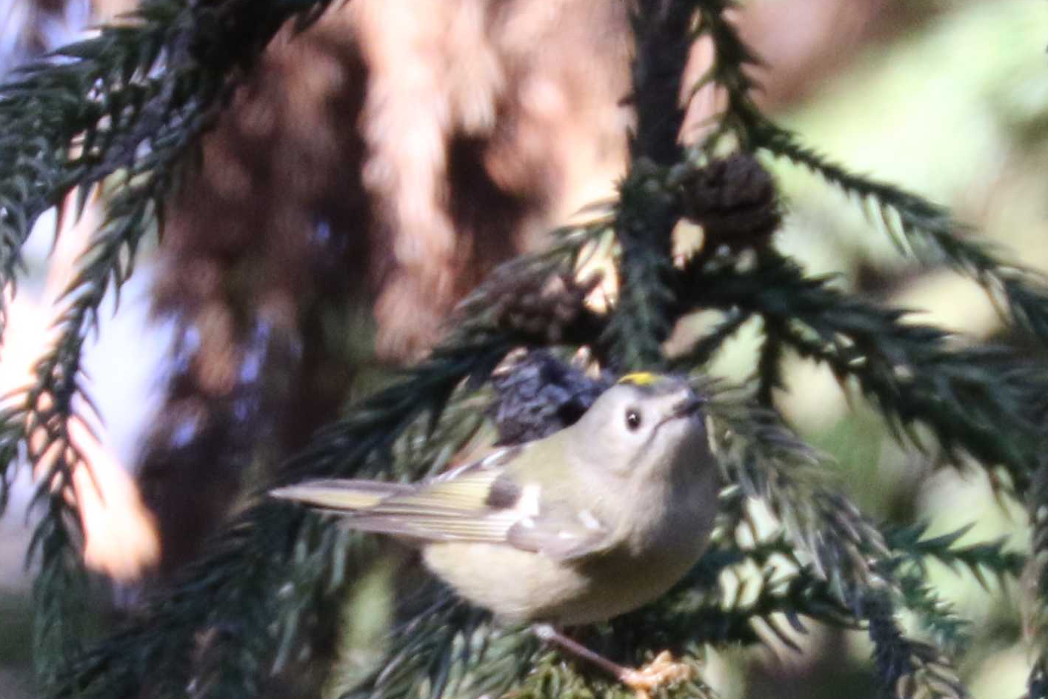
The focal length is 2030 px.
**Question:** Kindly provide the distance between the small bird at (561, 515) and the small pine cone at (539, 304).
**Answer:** 4.5 centimetres

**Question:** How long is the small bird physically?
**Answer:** 8.7 centimetres

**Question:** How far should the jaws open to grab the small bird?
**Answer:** 4.4 centimetres

